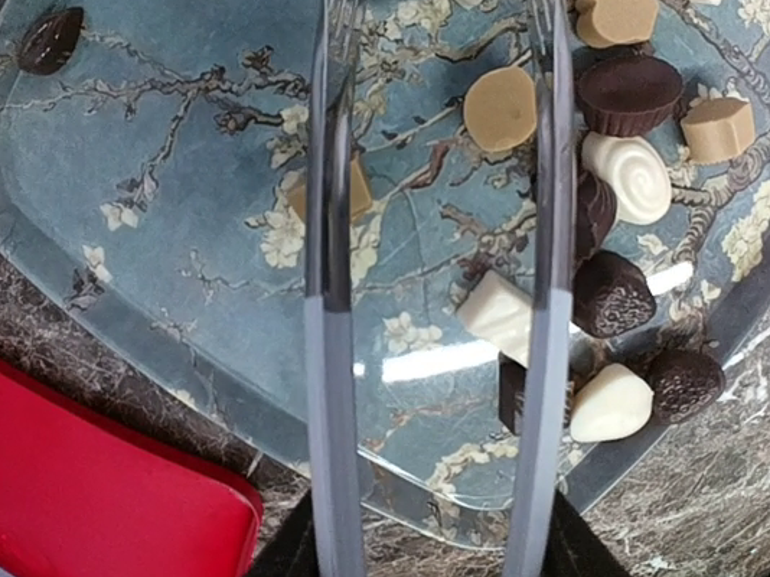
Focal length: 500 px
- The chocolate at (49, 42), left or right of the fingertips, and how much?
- 13.4cm left
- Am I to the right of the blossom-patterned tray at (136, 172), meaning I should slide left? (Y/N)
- Y
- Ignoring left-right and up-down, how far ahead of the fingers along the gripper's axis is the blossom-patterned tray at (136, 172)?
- around 8.6cm
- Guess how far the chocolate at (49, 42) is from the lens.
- around 13.1cm
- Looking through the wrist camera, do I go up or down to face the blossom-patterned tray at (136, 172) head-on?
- up
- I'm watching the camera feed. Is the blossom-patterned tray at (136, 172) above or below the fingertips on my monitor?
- above
